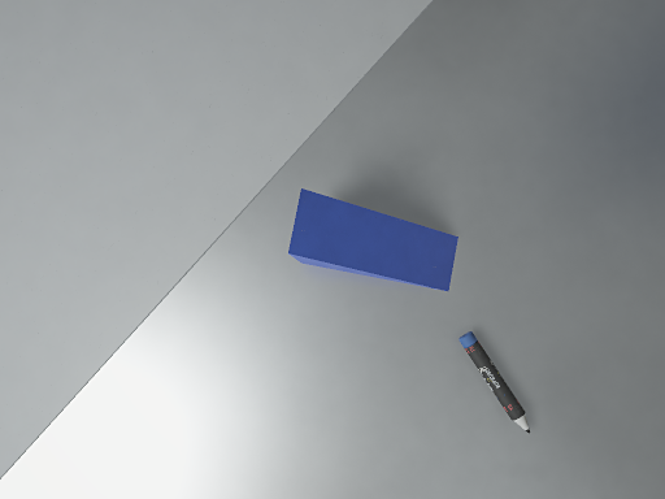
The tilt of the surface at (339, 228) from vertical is 54°.
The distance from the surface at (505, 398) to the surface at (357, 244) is 20.0 centimeters.
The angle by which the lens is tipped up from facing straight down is 6°.
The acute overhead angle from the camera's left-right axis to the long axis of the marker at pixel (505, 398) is 57°.
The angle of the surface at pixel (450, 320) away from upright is 90°.
